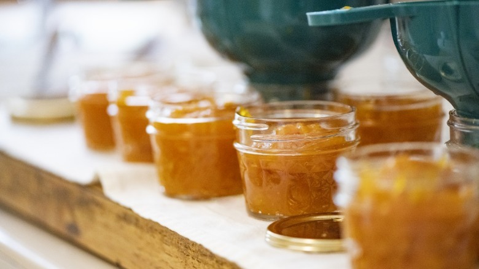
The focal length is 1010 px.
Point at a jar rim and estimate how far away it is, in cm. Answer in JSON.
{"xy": [295, 106], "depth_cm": 62.9}
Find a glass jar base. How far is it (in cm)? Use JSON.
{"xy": [197, 196], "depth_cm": 64.1}
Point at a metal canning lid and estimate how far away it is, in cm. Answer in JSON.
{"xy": [307, 233], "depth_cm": 54.2}
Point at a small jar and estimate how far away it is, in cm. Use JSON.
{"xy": [292, 155], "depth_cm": 56.6}
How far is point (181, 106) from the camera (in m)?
0.657
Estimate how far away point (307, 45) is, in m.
0.654
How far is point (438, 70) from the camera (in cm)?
53.1
